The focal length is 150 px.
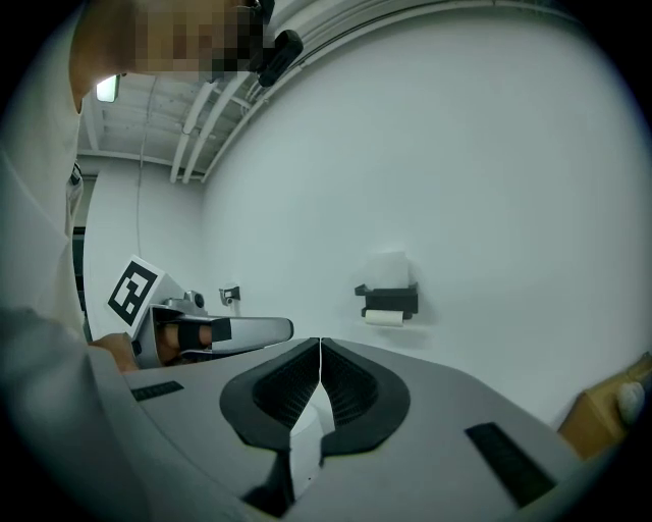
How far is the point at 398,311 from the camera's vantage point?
0.37 meters

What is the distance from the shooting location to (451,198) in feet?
1.11

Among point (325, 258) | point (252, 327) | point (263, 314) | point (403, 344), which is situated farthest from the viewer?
point (263, 314)

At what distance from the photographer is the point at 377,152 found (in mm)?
454

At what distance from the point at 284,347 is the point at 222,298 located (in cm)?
116.5

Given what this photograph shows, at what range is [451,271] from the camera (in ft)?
1.14

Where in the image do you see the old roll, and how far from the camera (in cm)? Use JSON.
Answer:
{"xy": [384, 317], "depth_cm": 37.7}

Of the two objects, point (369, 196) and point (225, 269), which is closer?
point (369, 196)

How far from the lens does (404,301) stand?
0.40 m

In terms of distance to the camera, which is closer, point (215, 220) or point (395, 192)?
point (395, 192)

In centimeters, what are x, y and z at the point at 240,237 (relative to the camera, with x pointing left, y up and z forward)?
(58.0, 16.1, 97.8)

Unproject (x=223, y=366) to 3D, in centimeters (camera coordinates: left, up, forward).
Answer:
(5.3, -5.5, 6.2)

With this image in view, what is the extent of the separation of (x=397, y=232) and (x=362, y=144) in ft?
1.19

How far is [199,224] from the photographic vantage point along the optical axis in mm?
1633

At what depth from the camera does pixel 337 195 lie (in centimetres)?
54.8

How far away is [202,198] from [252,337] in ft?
7.97

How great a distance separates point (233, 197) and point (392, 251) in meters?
1.22

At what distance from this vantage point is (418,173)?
1.268 feet
